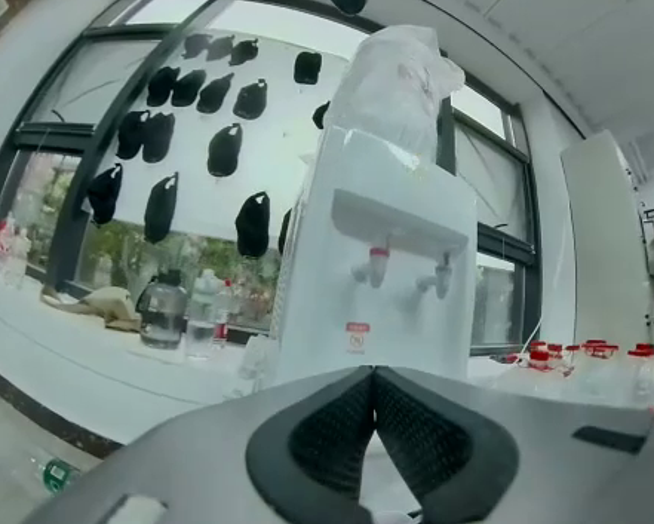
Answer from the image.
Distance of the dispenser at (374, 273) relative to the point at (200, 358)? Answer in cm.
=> I'd say 57.3 centimeters.
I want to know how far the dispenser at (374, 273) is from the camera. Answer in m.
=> The depth is 0.260 meters.
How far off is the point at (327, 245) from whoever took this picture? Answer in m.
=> Looks like 0.288 meters.
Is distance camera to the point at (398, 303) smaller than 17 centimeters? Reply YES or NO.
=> NO
